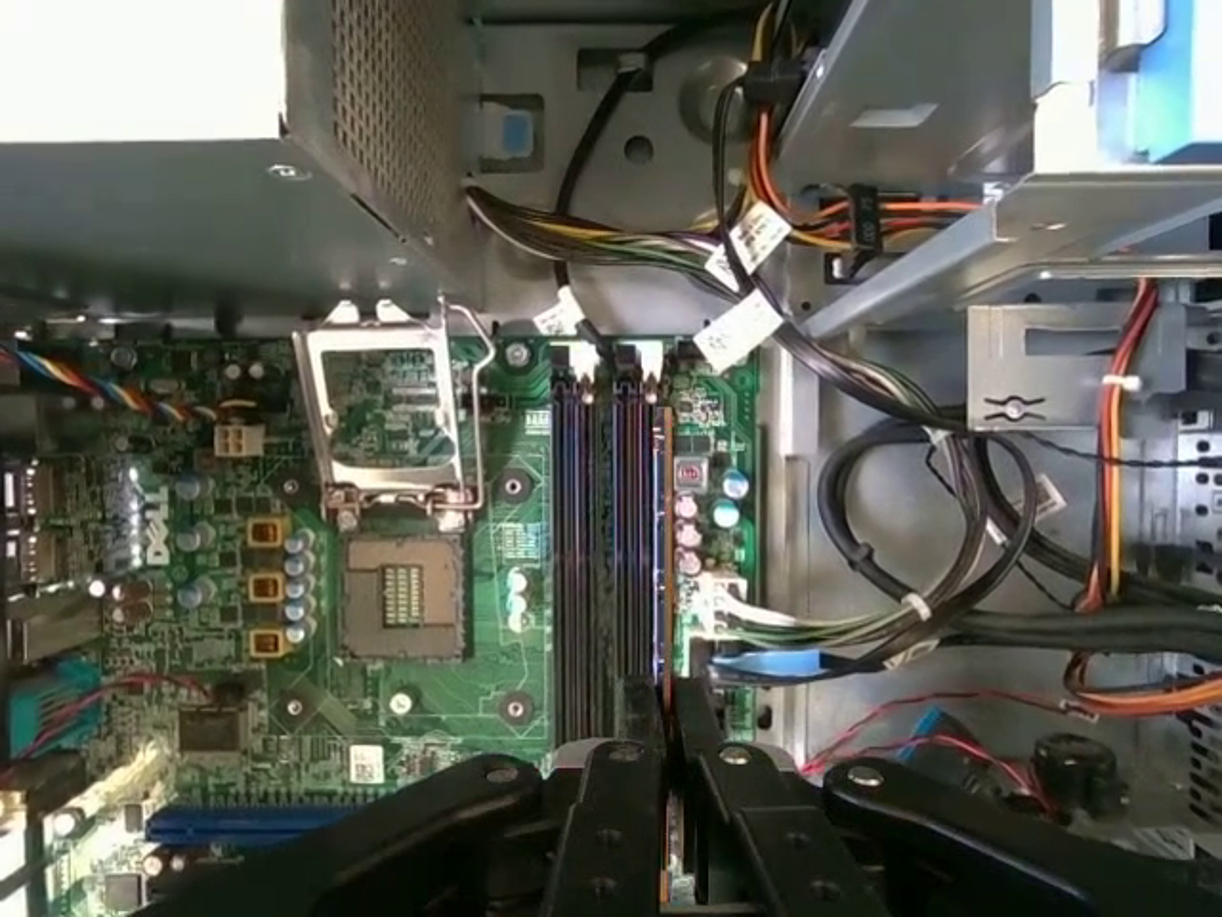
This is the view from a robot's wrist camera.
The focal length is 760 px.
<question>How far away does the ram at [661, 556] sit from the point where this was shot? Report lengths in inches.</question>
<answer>10 in</answer>
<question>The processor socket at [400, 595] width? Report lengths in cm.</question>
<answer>4 cm</answer>
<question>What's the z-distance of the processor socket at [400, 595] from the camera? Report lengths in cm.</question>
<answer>25 cm</answer>
